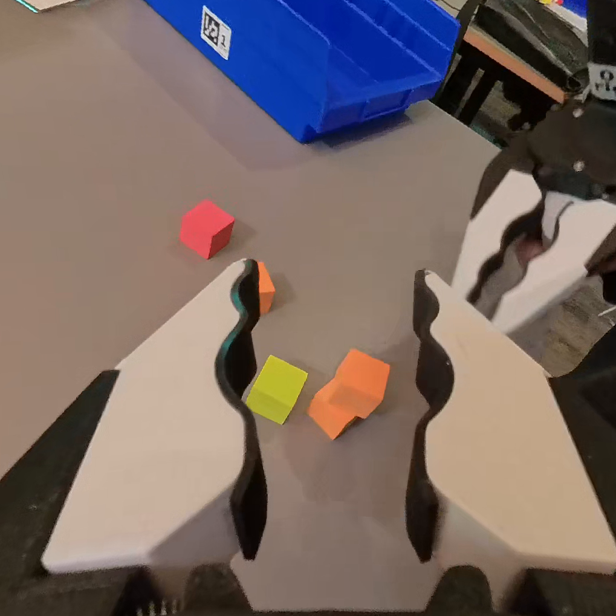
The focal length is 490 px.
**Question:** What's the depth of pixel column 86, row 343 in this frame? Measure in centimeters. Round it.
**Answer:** ~29 centimeters

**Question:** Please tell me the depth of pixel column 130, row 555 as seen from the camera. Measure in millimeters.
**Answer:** ~64 millimeters

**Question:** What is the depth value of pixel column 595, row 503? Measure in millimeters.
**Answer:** ~65 millimeters

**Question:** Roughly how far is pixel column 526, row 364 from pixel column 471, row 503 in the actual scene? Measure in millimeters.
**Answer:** ~36 millimeters

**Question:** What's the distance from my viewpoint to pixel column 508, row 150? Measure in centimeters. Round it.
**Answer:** ~28 centimeters

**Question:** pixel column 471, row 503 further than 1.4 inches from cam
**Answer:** yep

